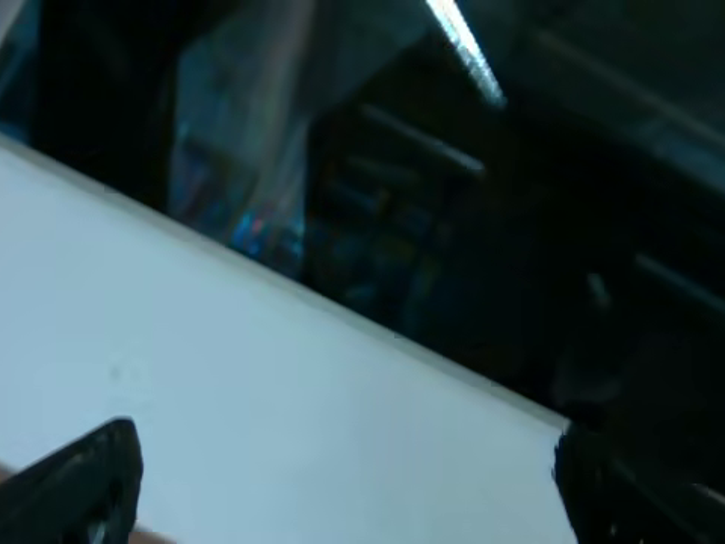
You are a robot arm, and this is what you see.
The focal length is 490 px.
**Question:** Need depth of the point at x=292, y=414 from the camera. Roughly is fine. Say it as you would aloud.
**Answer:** Sixty-six centimetres

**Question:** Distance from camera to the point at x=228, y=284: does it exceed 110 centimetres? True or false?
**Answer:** False

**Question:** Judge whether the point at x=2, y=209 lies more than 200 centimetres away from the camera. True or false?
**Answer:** False

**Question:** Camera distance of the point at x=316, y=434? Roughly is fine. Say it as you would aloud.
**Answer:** Sixty-seven centimetres

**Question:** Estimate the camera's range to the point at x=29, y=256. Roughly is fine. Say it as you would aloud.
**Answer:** Sixty-two centimetres

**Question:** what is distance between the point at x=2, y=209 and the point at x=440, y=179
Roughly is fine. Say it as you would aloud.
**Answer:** Fifty-eight centimetres

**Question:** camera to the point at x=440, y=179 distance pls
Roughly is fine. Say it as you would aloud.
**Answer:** Seventy centimetres

